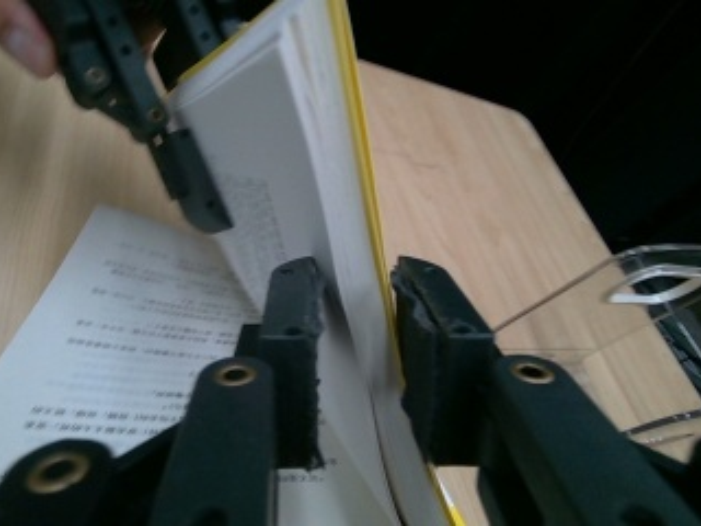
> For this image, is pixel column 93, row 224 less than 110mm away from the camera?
no
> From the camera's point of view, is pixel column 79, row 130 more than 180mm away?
yes
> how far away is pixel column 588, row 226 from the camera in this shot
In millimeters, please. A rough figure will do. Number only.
559
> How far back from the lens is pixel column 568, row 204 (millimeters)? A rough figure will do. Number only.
567
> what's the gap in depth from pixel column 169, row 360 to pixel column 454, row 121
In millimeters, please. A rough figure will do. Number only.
310
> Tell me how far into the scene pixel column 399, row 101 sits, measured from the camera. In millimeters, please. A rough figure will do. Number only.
521
